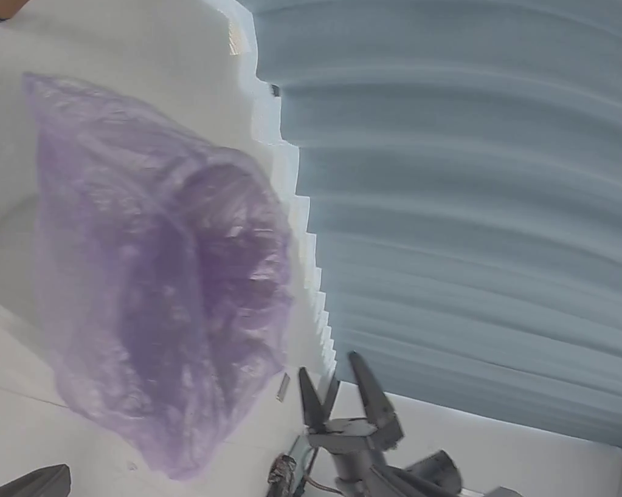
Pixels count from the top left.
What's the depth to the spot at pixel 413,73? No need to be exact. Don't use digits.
Fifty-nine centimetres.
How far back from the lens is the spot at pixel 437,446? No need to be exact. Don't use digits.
Two hundred twenty-two centimetres.
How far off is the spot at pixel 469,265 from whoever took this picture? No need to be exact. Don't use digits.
One hundred seven centimetres.
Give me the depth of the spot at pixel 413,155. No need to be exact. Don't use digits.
Eighty-six centimetres.
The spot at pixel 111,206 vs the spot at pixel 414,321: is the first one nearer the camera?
Yes.
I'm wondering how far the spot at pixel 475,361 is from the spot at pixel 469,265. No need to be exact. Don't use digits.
Eighty-three centimetres.
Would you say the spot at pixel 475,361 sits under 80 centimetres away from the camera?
No.
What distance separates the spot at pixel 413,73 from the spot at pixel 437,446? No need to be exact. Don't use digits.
Two hundred sixty centimetres.
